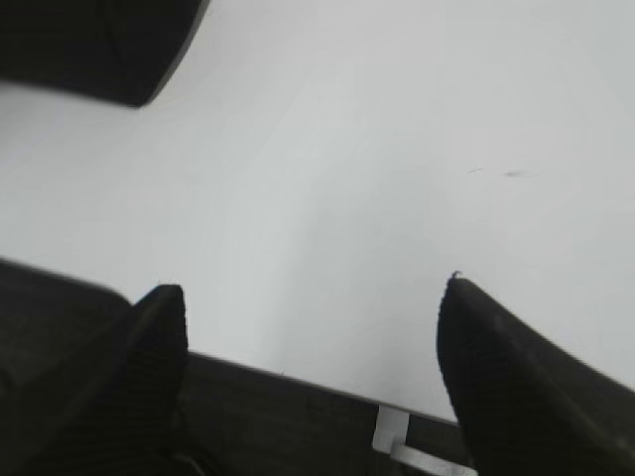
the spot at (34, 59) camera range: 34.2 centimeters.
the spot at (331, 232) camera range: 33.9 centimeters.
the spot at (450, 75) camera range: 39.4 centimeters.
